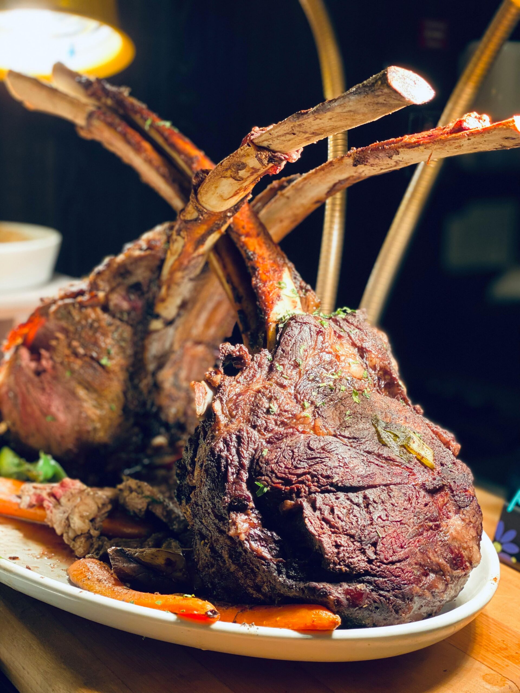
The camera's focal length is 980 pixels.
Along the camera's viewing axis, the roasted carrot at (x=118, y=590) is 23 inches out.
The longest visible dimension of the roasted carrot at (x=118, y=590) is 4 inches.
Measured from the camera, the exposed rib bone at (x=192, y=166) is 30 inches away.
